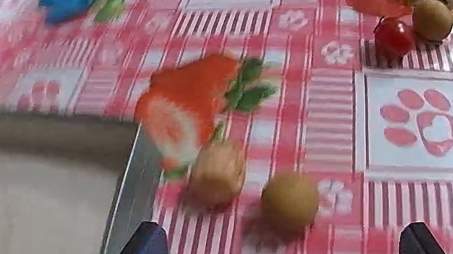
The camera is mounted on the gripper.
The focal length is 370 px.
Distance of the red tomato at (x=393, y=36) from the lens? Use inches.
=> 8.1 in.
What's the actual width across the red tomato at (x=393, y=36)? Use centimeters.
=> 2.5 cm.
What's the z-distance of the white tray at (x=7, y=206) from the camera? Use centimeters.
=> 17.4 cm.
